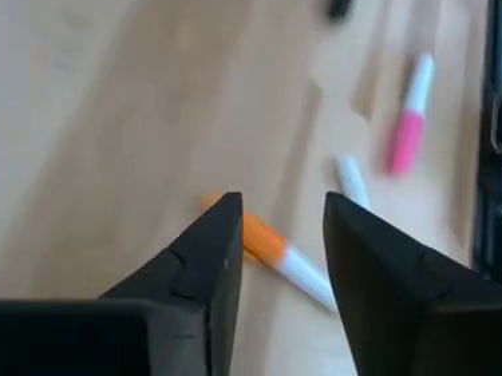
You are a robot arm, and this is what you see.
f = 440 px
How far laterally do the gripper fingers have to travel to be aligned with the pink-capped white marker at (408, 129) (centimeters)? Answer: 7.8 centimeters to the right
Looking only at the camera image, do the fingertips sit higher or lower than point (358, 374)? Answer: higher
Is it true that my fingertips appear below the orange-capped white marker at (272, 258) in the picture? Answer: no
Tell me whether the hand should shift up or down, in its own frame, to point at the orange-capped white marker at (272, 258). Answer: down
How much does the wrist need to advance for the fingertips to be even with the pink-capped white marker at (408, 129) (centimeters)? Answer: about 12.8 centimeters
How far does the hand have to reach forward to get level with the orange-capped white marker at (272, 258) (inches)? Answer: about 2.0 inches
